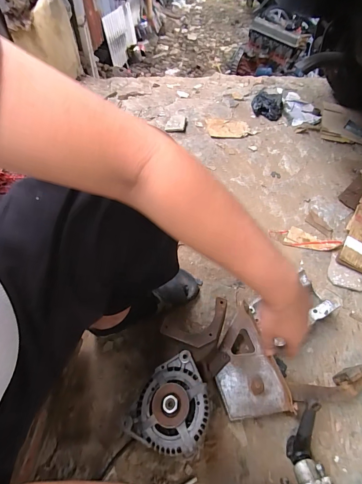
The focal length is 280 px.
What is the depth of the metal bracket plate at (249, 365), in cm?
64.2
